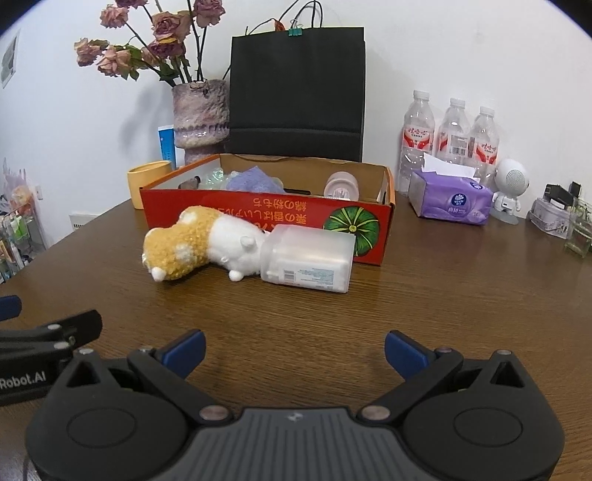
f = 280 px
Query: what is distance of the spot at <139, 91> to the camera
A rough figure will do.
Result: 60 cm
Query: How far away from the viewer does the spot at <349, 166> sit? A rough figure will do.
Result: 46 cm
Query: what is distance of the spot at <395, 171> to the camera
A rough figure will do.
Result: 56 cm
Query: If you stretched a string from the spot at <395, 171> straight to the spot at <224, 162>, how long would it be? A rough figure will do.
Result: 37 cm
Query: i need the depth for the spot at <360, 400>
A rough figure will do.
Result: 16 cm
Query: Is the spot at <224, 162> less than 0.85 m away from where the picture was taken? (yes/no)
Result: yes
